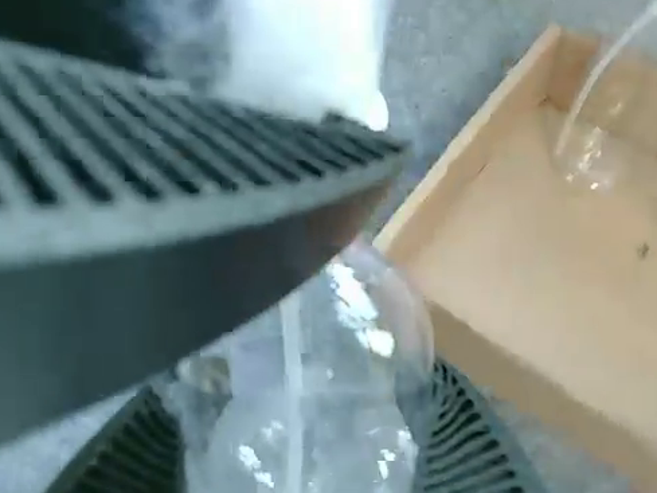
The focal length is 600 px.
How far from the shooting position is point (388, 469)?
10.1 centimetres

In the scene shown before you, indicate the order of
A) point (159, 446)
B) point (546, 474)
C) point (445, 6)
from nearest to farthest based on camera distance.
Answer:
point (159, 446) < point (546, 474) < point (445, 6)

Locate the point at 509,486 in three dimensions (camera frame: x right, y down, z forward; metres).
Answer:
(0.025, 0.034, 0.085)

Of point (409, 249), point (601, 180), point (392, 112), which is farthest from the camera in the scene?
point (392, 112)

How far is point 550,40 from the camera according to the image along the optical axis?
28.6cm

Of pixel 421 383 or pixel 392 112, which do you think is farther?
pixel 392 112

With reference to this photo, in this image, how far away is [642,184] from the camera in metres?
0.29

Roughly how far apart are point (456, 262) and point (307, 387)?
6.88 inches

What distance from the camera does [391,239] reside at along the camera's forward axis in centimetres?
22.5

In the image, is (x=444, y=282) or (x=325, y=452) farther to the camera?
(x=444, y=282)

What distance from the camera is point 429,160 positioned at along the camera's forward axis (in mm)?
301

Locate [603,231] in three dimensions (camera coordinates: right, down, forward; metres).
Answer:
(0.125, -0.007, 0.274)

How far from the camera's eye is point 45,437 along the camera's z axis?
0.747 feet

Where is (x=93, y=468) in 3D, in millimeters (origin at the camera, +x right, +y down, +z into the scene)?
(-33, 31, 85)

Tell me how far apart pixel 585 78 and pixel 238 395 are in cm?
24.6

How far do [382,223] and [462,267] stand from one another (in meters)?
0.04

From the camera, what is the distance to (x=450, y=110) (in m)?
0.32

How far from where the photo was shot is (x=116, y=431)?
9.4 cm

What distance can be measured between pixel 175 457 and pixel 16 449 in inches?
6.50

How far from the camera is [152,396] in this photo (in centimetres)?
10.3

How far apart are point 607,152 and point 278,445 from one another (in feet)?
0.81

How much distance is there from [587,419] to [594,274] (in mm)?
81

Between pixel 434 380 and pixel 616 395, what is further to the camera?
pixel 616 395
